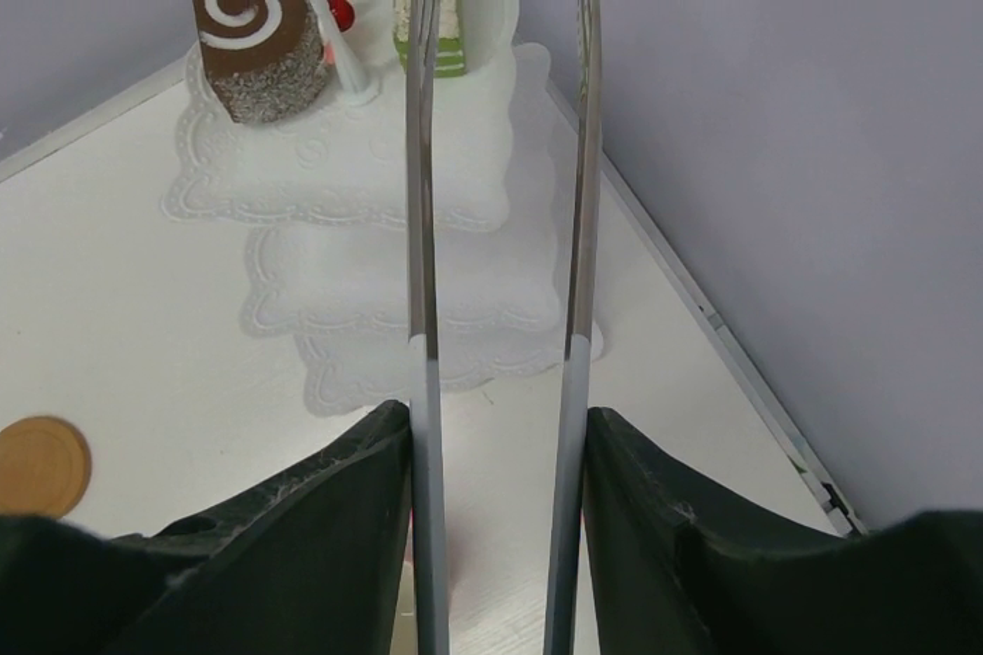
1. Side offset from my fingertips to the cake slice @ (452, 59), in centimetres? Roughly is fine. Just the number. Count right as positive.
-2
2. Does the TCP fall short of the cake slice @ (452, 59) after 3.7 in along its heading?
Yes.
